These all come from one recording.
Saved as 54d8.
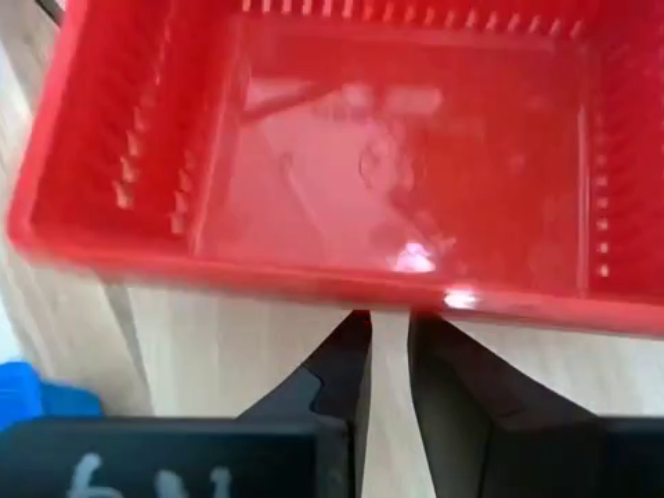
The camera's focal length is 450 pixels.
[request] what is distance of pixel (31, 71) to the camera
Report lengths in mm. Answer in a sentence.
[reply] I'd say 231 mm.
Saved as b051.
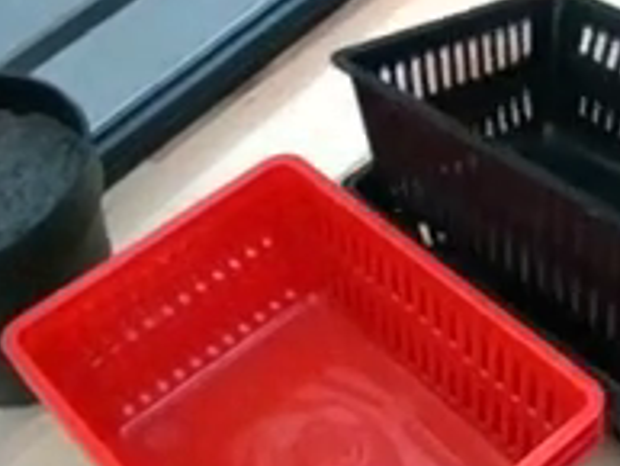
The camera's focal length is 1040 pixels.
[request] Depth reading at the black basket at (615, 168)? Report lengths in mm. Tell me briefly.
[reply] About 405 mm.
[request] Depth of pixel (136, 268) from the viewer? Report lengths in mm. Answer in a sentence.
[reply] Pixel (136, 268) sits about 353 mm away.
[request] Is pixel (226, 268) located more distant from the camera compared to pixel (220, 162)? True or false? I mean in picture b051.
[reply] False
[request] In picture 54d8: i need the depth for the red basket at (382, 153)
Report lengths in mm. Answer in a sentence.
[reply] I'd say 168 mm.
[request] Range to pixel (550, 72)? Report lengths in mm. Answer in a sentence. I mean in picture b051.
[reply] Its depth is about 417 mm.
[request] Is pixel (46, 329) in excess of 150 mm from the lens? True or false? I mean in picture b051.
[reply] True
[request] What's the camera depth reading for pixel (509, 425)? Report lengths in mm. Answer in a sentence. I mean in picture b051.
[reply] It's roughly 320 mm from the lens.
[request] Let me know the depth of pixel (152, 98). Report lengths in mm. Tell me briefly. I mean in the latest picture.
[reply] Somewhere near 579 mm.
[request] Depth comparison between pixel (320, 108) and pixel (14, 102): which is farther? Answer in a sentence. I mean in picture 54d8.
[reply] That's pixel (14, 102).
